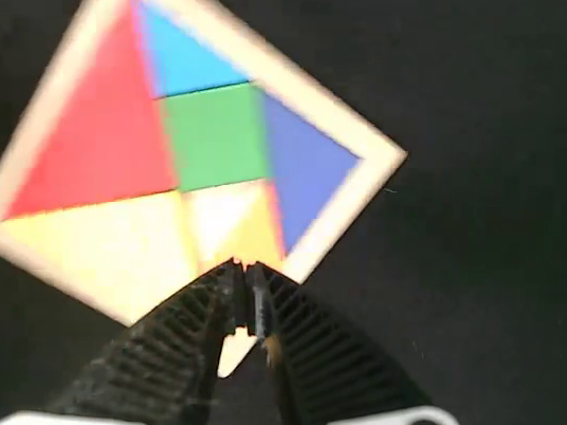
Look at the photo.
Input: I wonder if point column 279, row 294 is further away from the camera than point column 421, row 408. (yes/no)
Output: yes
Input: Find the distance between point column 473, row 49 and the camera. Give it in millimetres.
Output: 179 mm
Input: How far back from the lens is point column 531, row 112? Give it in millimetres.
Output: 187 mm
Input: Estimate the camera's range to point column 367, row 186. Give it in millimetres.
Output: 190 mm
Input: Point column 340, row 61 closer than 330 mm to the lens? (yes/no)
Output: yes
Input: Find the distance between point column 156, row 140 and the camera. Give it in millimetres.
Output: 181 mm
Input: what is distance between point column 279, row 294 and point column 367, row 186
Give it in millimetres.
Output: 86 mm
